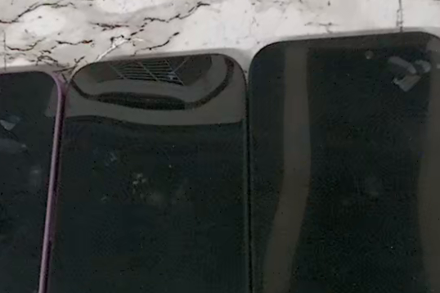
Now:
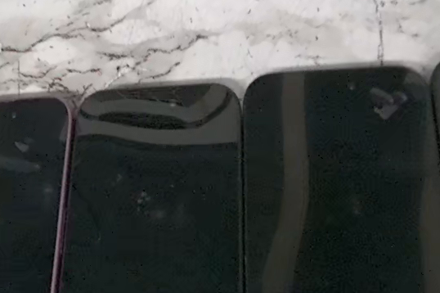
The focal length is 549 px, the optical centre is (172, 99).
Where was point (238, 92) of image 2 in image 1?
[243, 64]
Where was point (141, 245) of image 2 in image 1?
[137, 231]
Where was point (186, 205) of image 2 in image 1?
[186, 187]
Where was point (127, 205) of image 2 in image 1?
[122, 187]
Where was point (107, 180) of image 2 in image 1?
[100, 160]
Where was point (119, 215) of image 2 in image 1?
[113, 199]
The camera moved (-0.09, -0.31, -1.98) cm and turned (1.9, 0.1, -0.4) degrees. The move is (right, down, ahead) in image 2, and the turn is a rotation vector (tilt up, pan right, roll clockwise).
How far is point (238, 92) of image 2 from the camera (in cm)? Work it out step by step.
In image 1: (243, 64)
Lens distortion: small
Without the rotation = (243, 64) rotated by (-1.9, -0.1, 0.4) degrees = (242, 83)
Parallax in y = 83 - 92 = -9 px, too small to triangulate
Estimated depth ≈ 23.6 cm
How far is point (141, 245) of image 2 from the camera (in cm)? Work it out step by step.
In image 1: (137, 231)
Lens distortion: small, but non-square pixels can throw off triangulation
Estimated depth ≈ 21.0 cm
